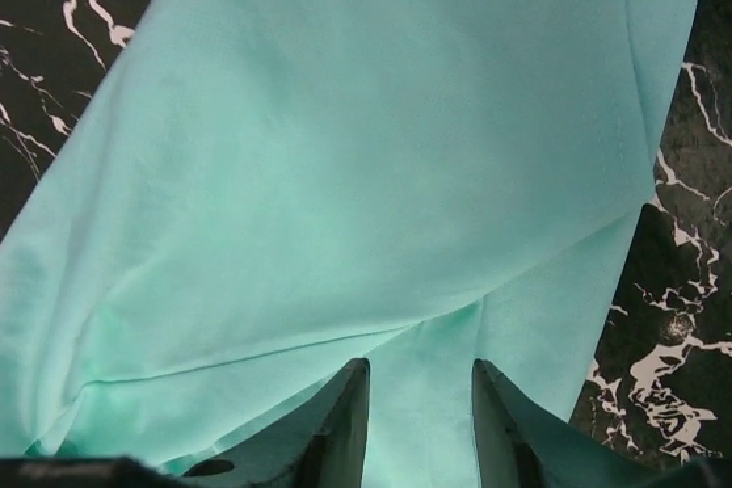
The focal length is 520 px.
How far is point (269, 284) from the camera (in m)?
0.219
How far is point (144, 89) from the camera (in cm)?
17.4
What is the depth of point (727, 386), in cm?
20.7
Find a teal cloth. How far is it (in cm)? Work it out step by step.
Location: (310, 177)
Edges: (91, 103), (599, 331)
Apparent size = √((599 − 91)² + (331 − 103)²) = 557 px
Actual size ≈ 21.1 cm
Depth = focal length × actual size ÷ apparent size = 520 × 21.1 ÷ 557 = 19.7 cm
